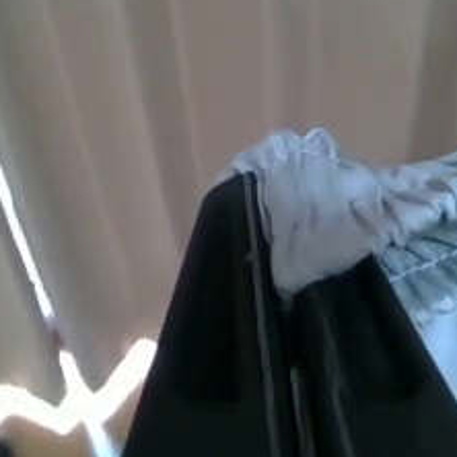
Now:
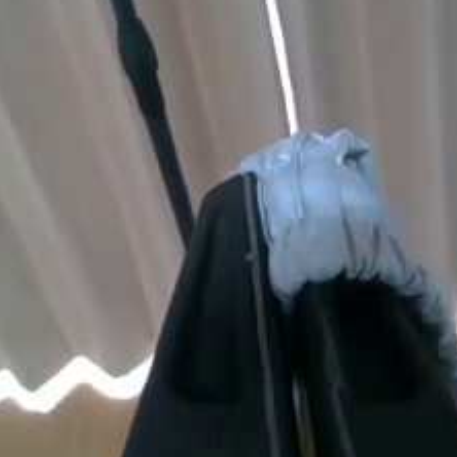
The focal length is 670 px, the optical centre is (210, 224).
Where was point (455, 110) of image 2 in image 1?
[168, 123]
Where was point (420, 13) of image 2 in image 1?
[113, 23]
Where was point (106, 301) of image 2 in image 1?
out of view
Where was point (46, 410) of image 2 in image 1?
out of view
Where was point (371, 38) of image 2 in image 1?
[65, 51]
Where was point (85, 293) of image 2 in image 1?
out of view
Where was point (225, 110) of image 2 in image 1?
out of view
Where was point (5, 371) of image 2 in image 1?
out of view
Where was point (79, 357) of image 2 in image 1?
out of view
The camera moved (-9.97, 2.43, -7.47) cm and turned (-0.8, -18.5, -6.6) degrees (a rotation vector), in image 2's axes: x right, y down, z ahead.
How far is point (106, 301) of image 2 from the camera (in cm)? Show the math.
In image 1: out of view, so can't triangulate
Depth by eye ≈ 120.7 cm
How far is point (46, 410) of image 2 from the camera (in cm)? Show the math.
In image 1: out of view, so can't triangulate
Depth by eye ≈ 129.7 cm
